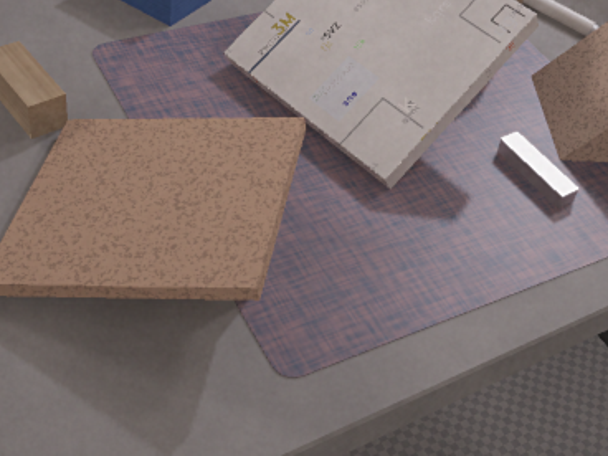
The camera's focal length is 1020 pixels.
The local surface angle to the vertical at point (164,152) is 75°.
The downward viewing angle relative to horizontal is 46°.
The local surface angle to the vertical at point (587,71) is 40°.
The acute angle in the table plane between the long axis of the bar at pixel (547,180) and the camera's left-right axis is 57°.
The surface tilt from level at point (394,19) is 31°.
